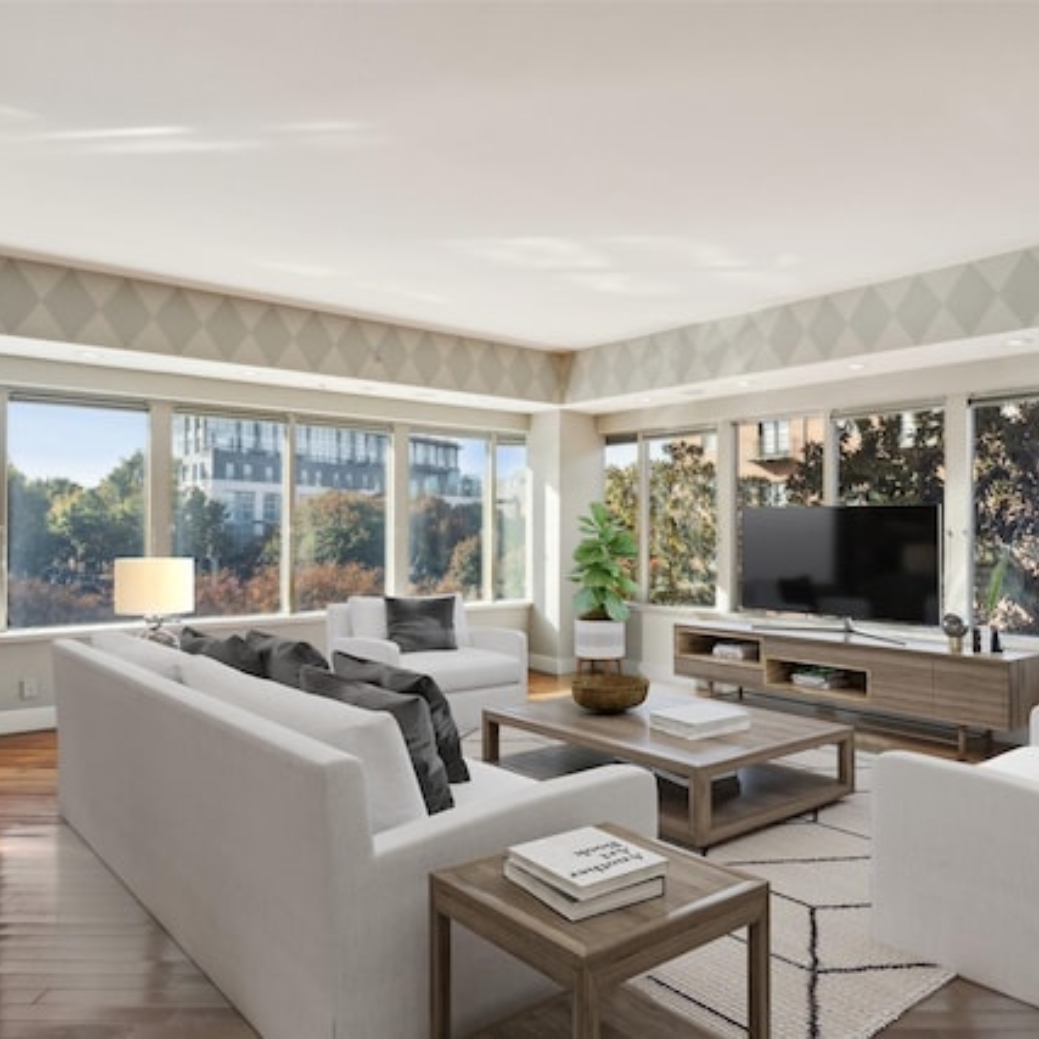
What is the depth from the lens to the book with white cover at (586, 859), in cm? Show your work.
Opposite edges: (508, 849), (666, 862)
True span parallel to the image plane ≈ 32.7 cm
Span in pixels = sqrt((666 - 508)^2 + (862 - 849)^2) = 159 px
Focal length ≈ 880 px
Depth = focal length * true span / span in pixels = 880 * 32.7 / 159 = 181.0 cm
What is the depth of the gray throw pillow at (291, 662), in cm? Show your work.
Opposite edges: (246, 640), (327, 660)
True span parallel to the image plane ≈ 28.3 cm
Span in pixels = sqrt((327 - 246)^2 + (660 - 640)^2) = 83 px
Depth = focal length * true span / span in pixels = 880 * 28.3 / 83 = 300.0 cm
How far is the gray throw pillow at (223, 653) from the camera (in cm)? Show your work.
Opposite edges: (178, 631), (264, 662)
True span parallel to the image plane ≈ 33.1 cm
Span in pixels = sqrt((264 - 178)^2 + (662 - 631)^2) = 91 px
Depth = focal length * true span / span in pixels = 880 * 33.1 / 91 = 320.1 cm
